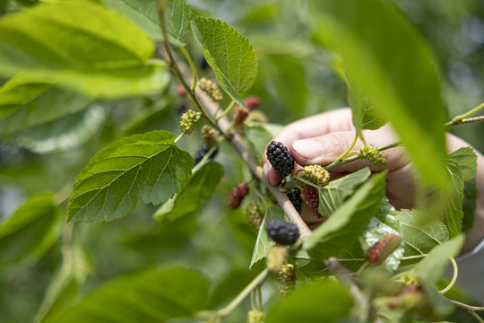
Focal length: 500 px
Out of the ripe black mulberry @ (280, 158) and point (388, 31), closest to the camera is point (388, 31).
The estimated depth of the green leaf @ (129, 177) from the camera is 27.2 centimeters.
Point (6, 60) and point (297, 190) differ in depth, and the closer of them is point (6, 60).
The camera is separated from point (6, 32) by 19.7 centimeters.
